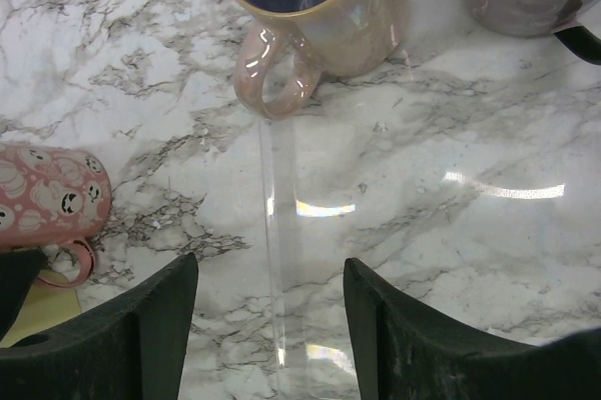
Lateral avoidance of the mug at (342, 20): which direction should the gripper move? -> left
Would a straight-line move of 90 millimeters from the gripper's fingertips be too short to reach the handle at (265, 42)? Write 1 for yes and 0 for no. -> 1
